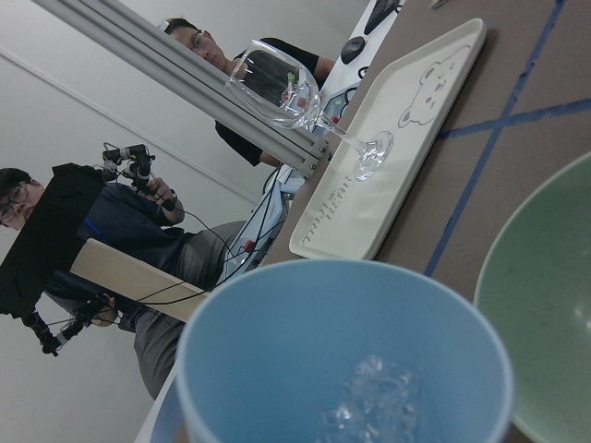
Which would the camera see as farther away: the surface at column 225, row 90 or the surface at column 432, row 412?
the surface at column 225, row 90
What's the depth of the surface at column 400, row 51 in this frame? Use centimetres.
about 65.3 centimetres
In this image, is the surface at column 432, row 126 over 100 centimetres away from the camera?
no
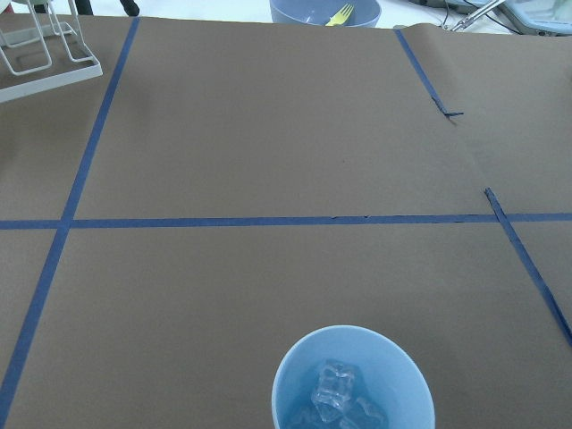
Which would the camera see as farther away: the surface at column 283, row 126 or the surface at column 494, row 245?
the surface at column 283, row 126
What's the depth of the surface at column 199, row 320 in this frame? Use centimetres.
about 30.9 centimetres
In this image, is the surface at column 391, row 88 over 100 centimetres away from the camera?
no
